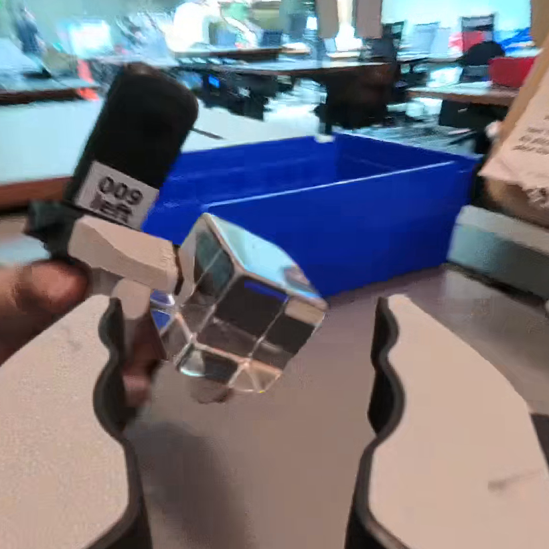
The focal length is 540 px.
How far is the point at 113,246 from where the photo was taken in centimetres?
17.5

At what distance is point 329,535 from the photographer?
237mm

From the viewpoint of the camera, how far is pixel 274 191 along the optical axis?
2.108 feet

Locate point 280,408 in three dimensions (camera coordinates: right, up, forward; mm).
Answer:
(2, -84, 329)

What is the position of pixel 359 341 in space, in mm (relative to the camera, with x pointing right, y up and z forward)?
(62, -52, 406)

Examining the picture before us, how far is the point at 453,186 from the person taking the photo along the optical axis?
50.1 centimetres

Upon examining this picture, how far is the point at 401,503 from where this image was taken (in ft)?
0.237

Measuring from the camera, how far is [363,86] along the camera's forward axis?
12.272ft

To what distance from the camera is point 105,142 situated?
279 millimetres

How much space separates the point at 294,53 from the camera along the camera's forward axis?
4560mm

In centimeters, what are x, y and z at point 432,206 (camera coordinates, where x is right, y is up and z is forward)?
(13.8, 5.8, 49.8)

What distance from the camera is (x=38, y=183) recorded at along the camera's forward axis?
2.456 ft
